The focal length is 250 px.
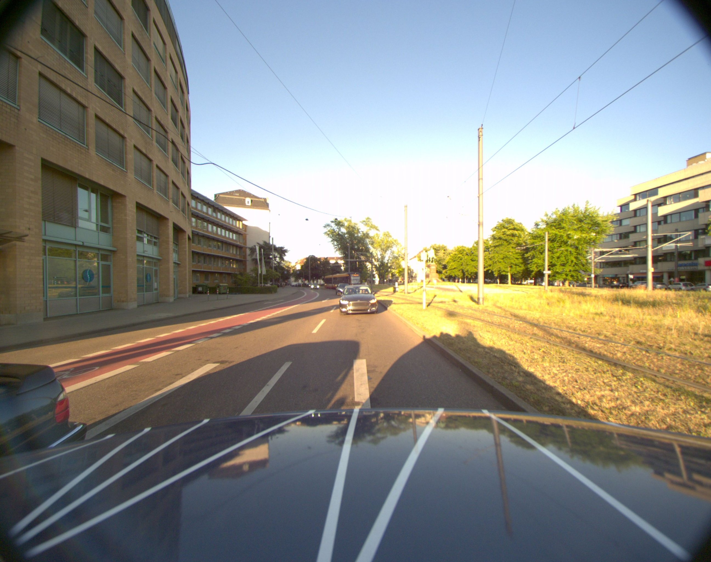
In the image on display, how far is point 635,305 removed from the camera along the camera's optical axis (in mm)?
14101

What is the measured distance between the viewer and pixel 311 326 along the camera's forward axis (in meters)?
9.71

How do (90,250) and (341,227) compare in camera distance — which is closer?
(90,250)

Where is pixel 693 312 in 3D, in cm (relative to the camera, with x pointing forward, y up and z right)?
(1100, -125, 1483)

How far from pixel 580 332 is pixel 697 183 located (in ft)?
238

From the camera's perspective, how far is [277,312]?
15.1 metres

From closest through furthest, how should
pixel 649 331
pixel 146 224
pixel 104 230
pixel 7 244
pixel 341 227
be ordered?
1. pixel 649 331
2. pixel 7 244
3. pixel 104 230
4. pixel 146 224
5. pixel 341 227

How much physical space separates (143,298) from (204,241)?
100 ft

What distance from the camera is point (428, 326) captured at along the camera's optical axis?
8.68m

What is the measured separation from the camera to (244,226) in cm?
6065

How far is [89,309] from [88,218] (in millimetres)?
4780

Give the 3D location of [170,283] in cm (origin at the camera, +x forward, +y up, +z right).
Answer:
(2036, 7, -1524)

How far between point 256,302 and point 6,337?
15.5 metres

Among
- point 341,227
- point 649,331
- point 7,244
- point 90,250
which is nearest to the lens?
point 649,331

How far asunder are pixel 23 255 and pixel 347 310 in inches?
504

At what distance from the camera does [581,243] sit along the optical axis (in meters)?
44.4

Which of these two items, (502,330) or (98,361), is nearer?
(98,361)

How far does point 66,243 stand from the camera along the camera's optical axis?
11729 mm

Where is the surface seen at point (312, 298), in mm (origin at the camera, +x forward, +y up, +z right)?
(27087, -1641, -4782)

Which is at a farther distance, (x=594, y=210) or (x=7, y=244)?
(x=594, y=210)

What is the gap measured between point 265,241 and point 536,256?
61.2 m

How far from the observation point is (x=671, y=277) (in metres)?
52.3

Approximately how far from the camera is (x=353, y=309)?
444 inches
